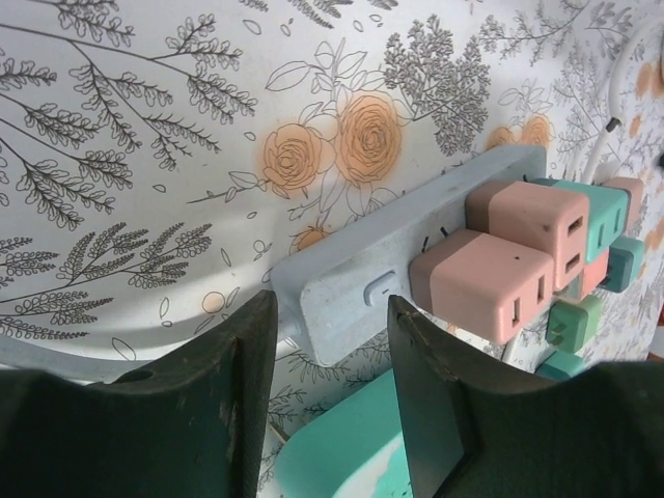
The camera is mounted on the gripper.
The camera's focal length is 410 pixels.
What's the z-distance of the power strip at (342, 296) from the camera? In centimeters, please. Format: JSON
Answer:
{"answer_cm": 16.5}
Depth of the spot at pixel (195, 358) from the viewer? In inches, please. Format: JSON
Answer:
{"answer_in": 3.4}
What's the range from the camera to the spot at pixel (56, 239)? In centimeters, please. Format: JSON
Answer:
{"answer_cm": 12.2}
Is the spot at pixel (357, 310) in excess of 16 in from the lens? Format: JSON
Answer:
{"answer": false}
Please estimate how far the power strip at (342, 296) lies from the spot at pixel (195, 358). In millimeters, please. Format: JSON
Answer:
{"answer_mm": 86}
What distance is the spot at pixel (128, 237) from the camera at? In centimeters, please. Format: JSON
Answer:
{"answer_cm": 13.4}
